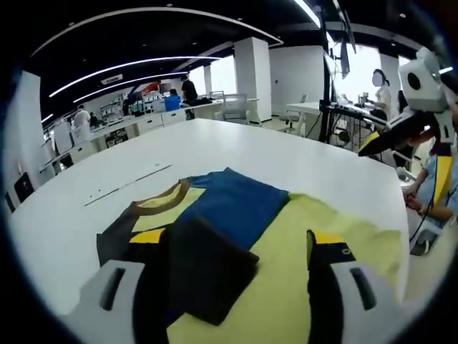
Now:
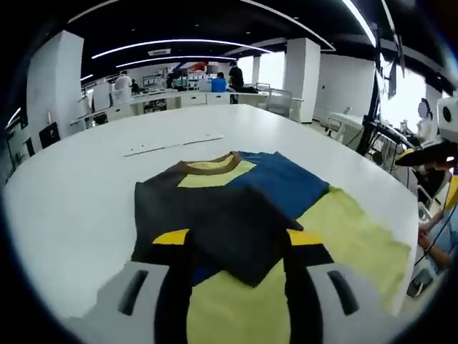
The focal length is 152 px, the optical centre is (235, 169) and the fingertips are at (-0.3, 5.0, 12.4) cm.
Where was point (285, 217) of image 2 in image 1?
[239, 246]
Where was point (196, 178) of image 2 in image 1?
[147, 219]
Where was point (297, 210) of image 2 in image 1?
[252, 233]
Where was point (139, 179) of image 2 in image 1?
[98, 231]
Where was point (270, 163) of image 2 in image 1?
[221, 184]
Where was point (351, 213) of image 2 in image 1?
[321, 217]
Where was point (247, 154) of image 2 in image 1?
[196, 178]
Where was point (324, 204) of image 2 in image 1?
[287, 215]
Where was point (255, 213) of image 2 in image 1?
[206, 249]
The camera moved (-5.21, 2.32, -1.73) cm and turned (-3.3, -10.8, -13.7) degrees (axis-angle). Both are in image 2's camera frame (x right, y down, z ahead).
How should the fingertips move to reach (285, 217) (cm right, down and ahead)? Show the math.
In image 1: (239, 246)
Lens distortion: too large to triangulate
Depth by eye ≈ 18.9 cm
Right of the camera ≈ 6.8 cm
Down from the camera ≈ 6.5 cm
Offset = (right, down, depth) − fingertips = (6.8, 6.5, 18.9) − (-0.3, 5.0, 12.4) = (7.1, 1.5, 6.5) cm
Would the fingertips close on that exact spot? no
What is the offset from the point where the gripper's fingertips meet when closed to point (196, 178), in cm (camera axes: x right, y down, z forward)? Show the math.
In image 1: (147, 219)
Lens distortion: too large to triangulate
Depth by eye ≈ 26.2 cm
Right of the camera ≈ -7.0 cm
Down from the camera ≈ 1.6 cm
Offset = (right, down, depth) − fingertips = (-7.0, 1.6, 26.2) − (-0.3, 5.0, 12.4) = (-6.7, -3.4, 13.8) cm
Would the fingertips close on that exact spot? no
